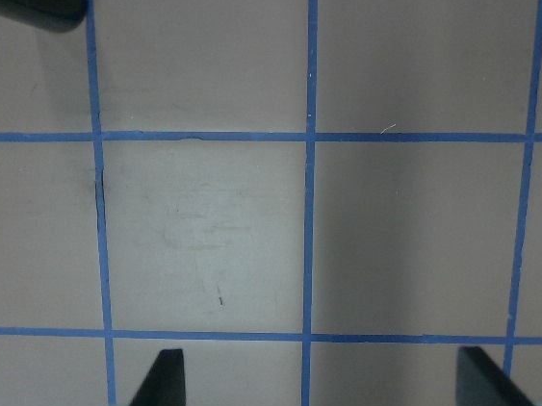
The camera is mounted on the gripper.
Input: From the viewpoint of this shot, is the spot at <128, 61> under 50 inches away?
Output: Yes
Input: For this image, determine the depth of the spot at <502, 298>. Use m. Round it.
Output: 0.51 meters
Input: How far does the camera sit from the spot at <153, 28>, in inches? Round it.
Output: 19 inches
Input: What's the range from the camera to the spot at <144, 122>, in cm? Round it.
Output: 50 centimeters
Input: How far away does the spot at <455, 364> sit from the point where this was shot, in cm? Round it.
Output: 53 centimeters
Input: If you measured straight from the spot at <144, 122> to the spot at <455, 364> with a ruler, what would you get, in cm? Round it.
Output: 46 centimeters
